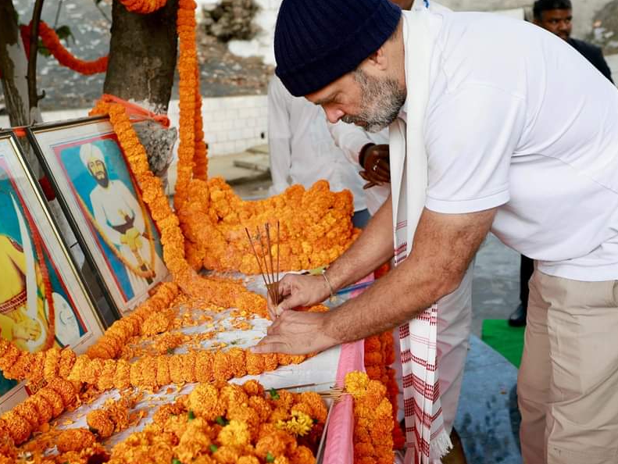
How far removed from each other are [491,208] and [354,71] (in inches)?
17.7

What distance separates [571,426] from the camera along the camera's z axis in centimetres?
155

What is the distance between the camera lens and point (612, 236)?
1.45 meters

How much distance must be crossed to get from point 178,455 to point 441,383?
1.92 m

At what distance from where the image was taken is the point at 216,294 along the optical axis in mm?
2104

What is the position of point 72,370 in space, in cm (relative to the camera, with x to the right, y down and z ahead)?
(-65, 38, 150)

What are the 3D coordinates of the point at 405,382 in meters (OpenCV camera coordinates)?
(0.31, 0.49, 1.82)

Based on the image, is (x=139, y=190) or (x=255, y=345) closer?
(x=255, y=345)

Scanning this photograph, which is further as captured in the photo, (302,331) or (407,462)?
(407,462)

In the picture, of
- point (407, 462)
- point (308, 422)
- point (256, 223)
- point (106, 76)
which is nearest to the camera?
point (308, 422)

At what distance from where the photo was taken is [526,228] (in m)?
1.48

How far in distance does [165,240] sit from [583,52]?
3168 millimetres

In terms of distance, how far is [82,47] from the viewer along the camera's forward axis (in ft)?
42.9

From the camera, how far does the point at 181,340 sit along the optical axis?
1.74 m

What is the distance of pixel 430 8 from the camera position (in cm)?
262

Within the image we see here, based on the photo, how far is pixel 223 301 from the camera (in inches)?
81.2

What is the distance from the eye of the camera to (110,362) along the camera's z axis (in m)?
1.54

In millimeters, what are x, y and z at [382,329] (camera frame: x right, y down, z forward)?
(193, 256, 1467)

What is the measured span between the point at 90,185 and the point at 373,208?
158 cm

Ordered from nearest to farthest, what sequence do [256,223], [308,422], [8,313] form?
[308,422] → [8,313] → [256,223]

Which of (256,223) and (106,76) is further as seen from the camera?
(106,76)

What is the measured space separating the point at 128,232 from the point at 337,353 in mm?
998

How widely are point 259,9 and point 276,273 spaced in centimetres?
1356
